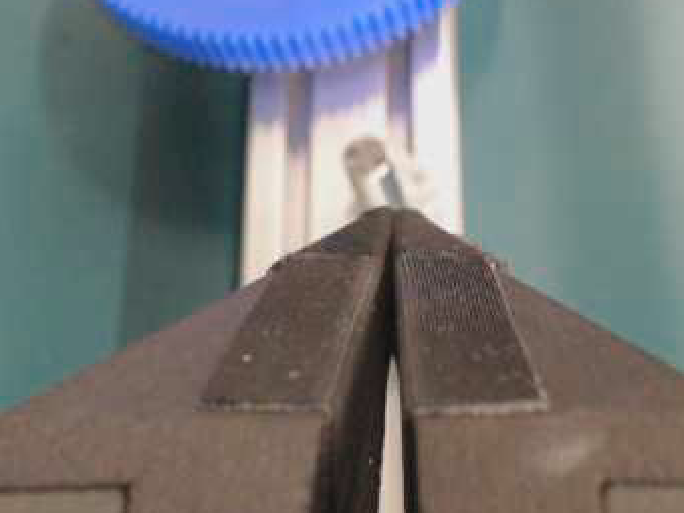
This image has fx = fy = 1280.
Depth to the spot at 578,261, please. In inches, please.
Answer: 15.1 inches
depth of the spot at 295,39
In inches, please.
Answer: 14.7 inches
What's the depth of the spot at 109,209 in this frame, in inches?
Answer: 16.7 inches
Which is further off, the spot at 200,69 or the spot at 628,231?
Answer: The spot at 200,69
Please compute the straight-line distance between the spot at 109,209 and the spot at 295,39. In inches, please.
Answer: 3.7 inches
